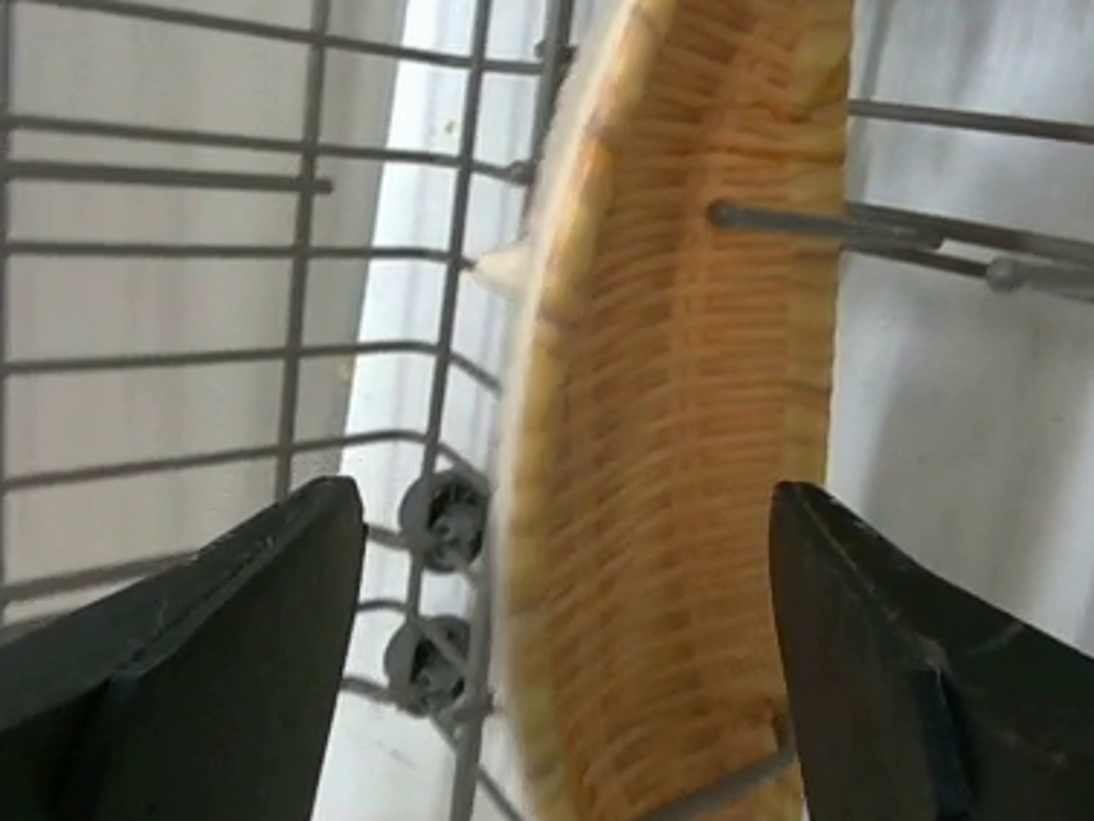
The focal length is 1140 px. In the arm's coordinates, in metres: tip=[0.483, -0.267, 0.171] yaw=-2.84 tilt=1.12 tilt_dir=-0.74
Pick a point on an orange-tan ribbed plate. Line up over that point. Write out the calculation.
Orange-tan ribbed plate: at (668, 375)
Spot straight below the gripper: (1062, 455)
Gap right in the picture ≈ -0.011 m
Gap up in the picture ≈ 0.018 m
Picture right, in the arm's axes = (cos(yaw), sin(yaw)) = (cos(-2.84), sin(-2.84)) = (-0.955, -0.297)
Picture up, in the arm's axes = (-sin(yaw), cos(yaw)) = (0.297, -0.955)
Move = gap right × picture right + gap up × picture up = -0.011 × (-0.955, -0.297) + 0.018 × (0.297, -0.955) = (0.016, -0.014) m
New position = tip + move = (0.483, -0.267) + (0.016, -0.014) = (0.499, -0.281) m
Distance to move = √(0.016² + (-0.014)²) = 0.021 m
Lined up before moving (within 0.02 m)? 0.021 ≥ 0.02, so no
